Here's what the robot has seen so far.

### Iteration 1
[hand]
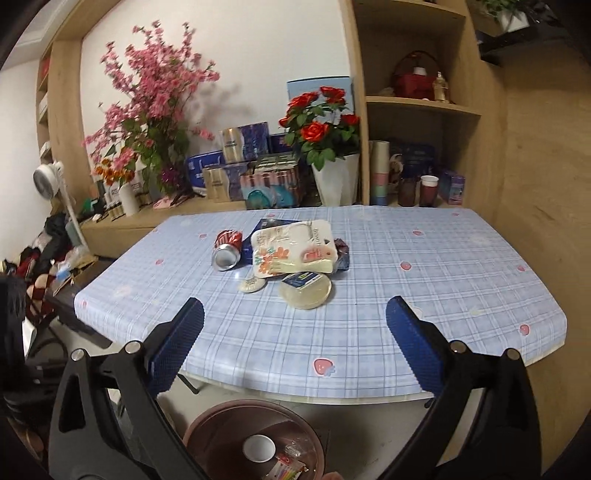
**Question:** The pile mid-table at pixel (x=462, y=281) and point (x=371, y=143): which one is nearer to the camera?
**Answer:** The pile mid-table at pixel (x=462, y=281)

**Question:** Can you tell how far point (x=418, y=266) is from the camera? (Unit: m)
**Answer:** 0.418 m

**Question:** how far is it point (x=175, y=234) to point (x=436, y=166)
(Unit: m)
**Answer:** 1.072 m

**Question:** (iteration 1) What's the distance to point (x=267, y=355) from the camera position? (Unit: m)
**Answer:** 0.290 m

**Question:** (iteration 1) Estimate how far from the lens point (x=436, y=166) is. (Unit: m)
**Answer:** 0.829 m


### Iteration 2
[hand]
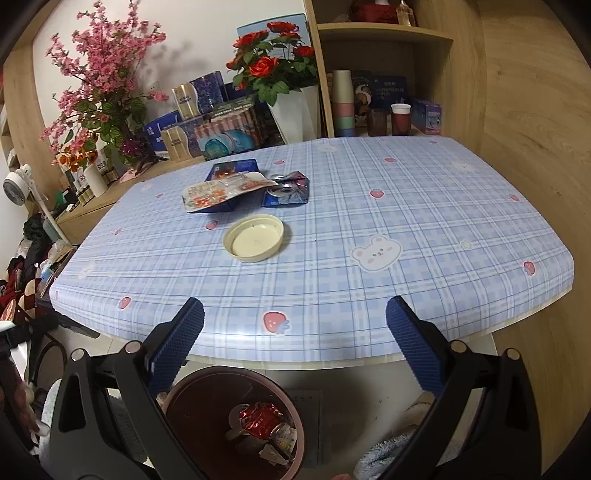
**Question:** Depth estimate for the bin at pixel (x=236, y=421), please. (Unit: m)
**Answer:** 0.401 m

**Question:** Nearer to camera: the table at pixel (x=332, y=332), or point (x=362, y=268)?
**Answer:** The table at pixel (x=332, y=332)

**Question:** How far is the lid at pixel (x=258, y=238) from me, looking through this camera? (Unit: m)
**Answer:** 0.335 m

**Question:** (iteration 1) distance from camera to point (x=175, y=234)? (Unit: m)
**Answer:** 0.690 m

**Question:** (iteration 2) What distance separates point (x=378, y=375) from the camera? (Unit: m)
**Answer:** 0.548 m

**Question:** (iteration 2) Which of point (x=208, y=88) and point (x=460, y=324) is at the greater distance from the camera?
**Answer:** Point (x=208, y=88)

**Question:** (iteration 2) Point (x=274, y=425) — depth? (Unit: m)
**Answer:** 0.377 m

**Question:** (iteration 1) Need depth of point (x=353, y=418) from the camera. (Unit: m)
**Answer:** 0.527 m

